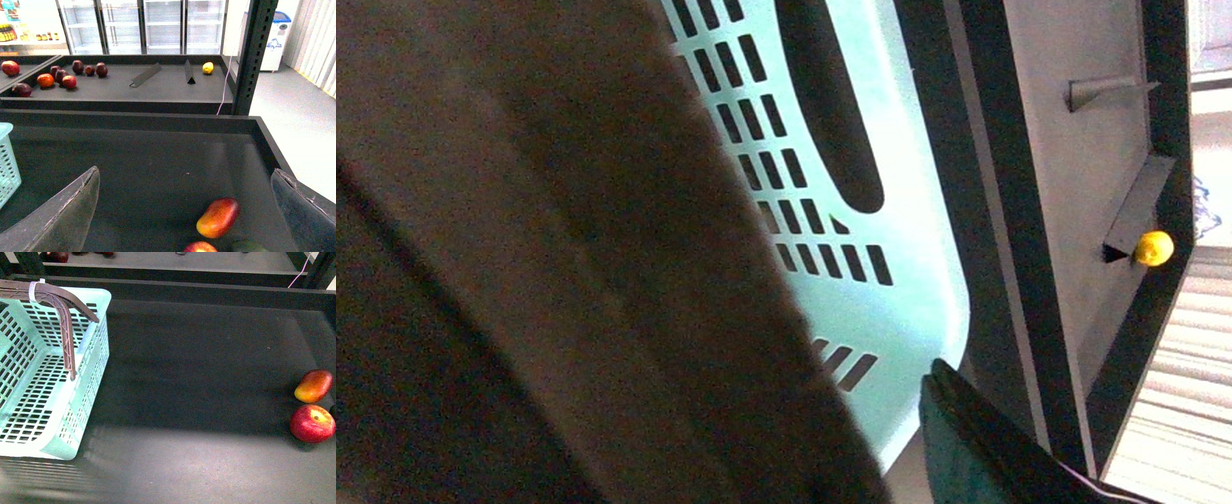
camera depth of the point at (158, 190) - 59 cm
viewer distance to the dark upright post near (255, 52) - 66 cm
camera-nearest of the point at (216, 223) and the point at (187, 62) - the point at (216, 223)
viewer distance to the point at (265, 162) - 67 cm
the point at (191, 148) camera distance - 74 cm
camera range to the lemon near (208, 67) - 131 cm
